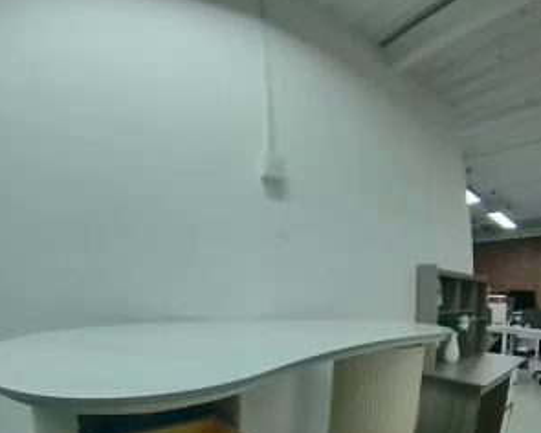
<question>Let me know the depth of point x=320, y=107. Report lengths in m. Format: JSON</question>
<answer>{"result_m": 1.39}</answer>
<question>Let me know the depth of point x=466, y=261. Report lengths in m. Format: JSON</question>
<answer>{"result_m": 2.00}</answer>
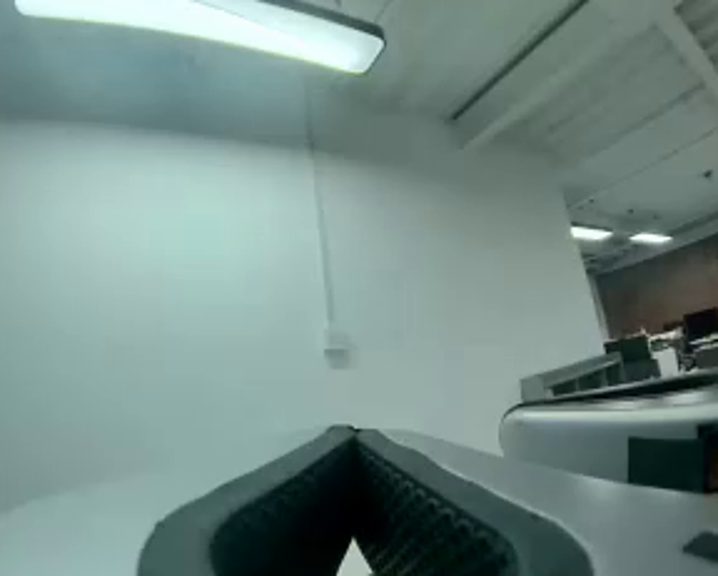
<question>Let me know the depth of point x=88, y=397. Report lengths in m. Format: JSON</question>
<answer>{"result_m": 1.01}</answer>
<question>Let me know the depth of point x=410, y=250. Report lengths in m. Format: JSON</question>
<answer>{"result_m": 1.73}</answer>
